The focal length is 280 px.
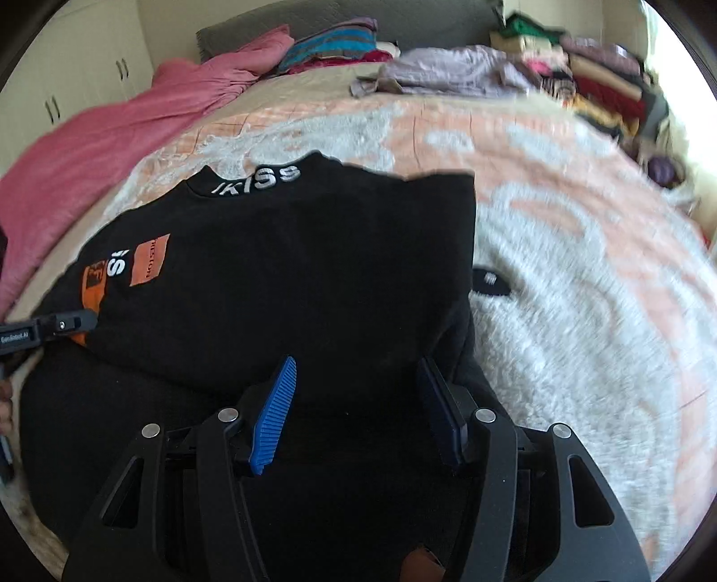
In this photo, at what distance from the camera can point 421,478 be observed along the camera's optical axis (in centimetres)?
8.6

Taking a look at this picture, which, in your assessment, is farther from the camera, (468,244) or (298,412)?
(468,244)

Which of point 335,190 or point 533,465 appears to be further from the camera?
point 335,190

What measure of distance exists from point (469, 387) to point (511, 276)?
0.085 m

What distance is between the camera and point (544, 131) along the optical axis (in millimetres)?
313

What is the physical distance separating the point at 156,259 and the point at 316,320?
0.162 metres

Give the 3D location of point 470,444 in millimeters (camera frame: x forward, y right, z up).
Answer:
(66, 33, -44)

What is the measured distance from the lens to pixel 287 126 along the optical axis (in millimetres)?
368

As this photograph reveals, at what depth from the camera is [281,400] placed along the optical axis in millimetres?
95

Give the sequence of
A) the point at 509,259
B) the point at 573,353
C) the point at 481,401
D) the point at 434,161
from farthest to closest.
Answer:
the point at 434,161 → the point at 509,259 → the point at 573,353 → the point at 481,401

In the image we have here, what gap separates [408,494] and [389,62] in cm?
77.3

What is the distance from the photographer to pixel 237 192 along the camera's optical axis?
0.734 feet

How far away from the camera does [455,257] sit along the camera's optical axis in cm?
13.6

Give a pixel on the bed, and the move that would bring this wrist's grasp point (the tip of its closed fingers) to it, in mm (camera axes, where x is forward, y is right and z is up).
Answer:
[583,251], offset (22, 168, 68)

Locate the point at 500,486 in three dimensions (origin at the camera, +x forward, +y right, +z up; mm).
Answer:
(45, 33, -44)

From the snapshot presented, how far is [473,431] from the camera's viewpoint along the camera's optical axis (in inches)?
2.75

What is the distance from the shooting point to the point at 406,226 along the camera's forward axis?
0.158 m

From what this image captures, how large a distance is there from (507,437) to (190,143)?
57.3cm
